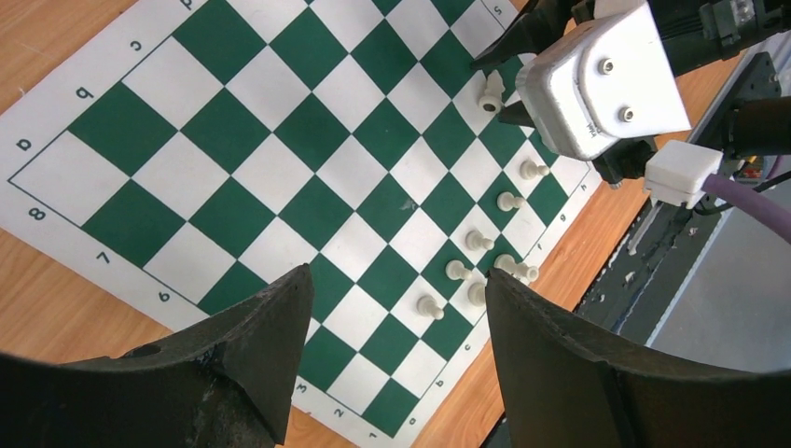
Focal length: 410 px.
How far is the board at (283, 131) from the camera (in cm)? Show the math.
Actual size ≈ 29.8 cm
Opposite edges: (109, 25), (493, 260)
Size in the image = √((493 - 109)² + (260 - 25)²) = 450 px
Distance from the camera = focal length · actual size / size in the image = 410 · 29.8 / 450 = 27.2 cm
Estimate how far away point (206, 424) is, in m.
0.067
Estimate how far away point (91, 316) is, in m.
0.224
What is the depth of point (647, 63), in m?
0.141
